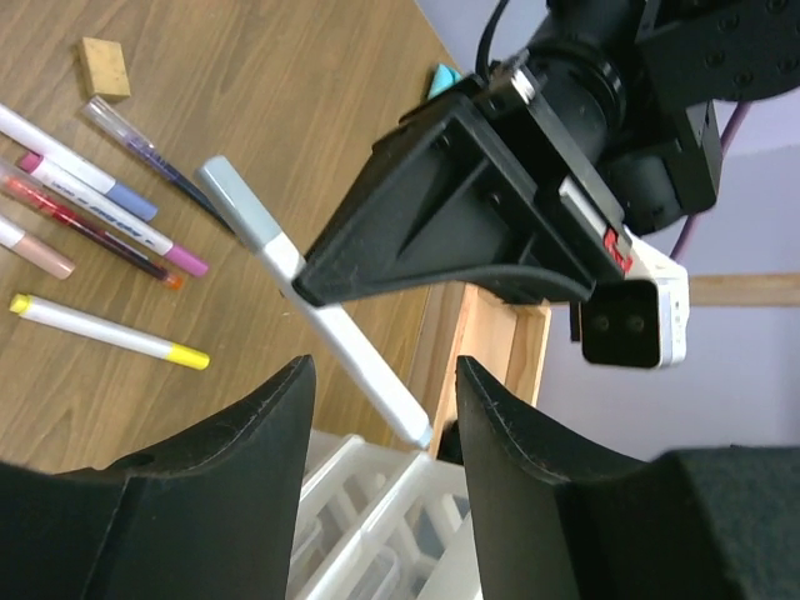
> If the robot turns its camera a little to the right, does the pink cap seen at (179,255) move toward the middle of the view?
no
> Reading the photo left to right like a line of English text, do you come to the pink cap seen at (179,255) after or before the photo's centre?
before
